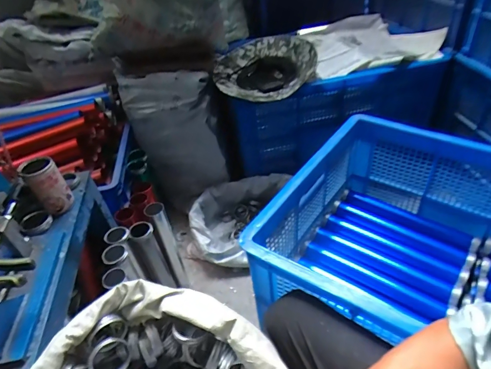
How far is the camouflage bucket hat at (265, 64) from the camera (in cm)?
109.0
